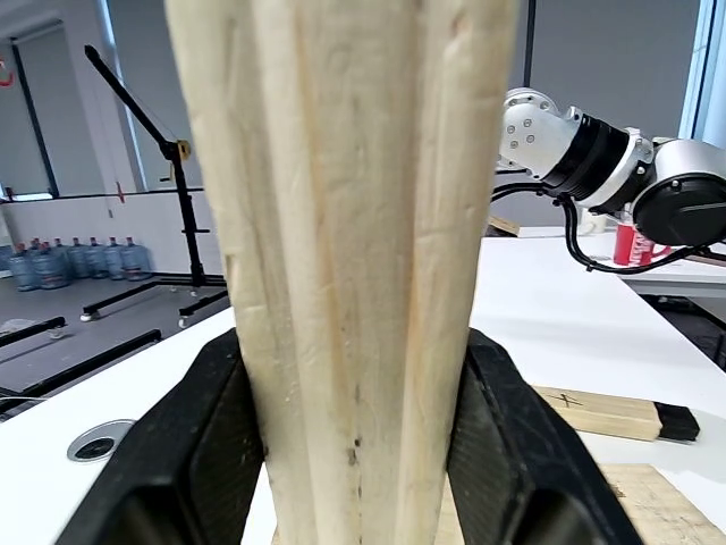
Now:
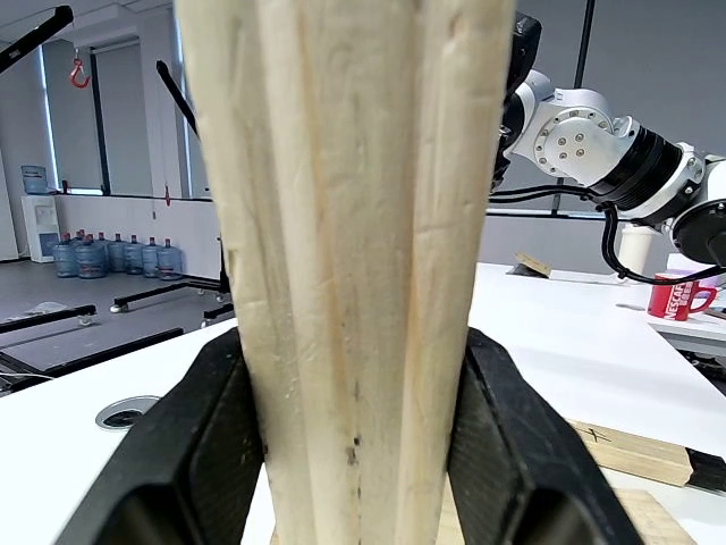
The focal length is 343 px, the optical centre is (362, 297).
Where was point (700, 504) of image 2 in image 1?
[672, 456]
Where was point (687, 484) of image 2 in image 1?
[658, 437]
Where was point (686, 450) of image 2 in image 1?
[654, 404]
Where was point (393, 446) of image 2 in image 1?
moved
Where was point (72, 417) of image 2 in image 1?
[43, 456]
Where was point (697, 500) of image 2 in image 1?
[668, 452]
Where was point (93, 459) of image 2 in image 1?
[70, 499]
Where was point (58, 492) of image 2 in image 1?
[39, 539]
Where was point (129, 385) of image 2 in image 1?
[100, 412]
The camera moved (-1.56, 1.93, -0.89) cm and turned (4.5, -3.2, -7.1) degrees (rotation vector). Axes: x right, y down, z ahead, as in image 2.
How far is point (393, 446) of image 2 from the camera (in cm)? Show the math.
Match in image 1: it moved, so can't triangulate
Depth by eye ≈ 7.1 cm
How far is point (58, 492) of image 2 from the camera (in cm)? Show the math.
Match in image 1: (39, 539)
Lens distortion: too large to triangulate
Depth by eye ≈ 22.9 cm
